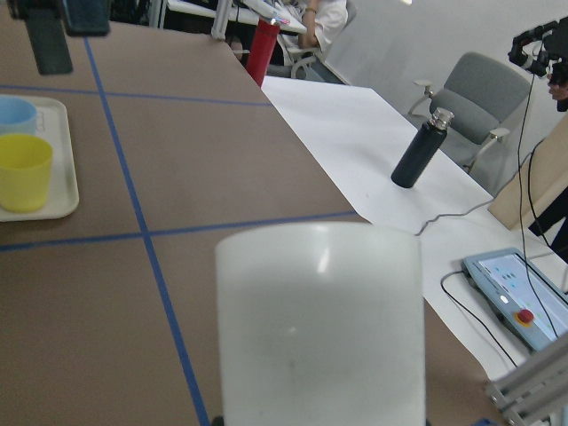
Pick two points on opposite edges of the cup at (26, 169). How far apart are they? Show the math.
Physical span ≈ 10.0 cm
Edges: (26, 134), (26, 211)
Apparent span = 211 − 134 = 77 px
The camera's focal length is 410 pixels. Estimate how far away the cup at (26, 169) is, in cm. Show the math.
Distance from the camera = focal length × physical span / apparent span = 410 × 10.0 / 77 = 53.2 cm
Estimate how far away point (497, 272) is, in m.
0.924
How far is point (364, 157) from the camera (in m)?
1.201
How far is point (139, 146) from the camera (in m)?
0.729
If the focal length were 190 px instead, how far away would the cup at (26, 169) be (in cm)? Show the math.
Distance from the camera = focal length × physical span / apparent span = 190 × 10.0 / 77 = 24.7 cm
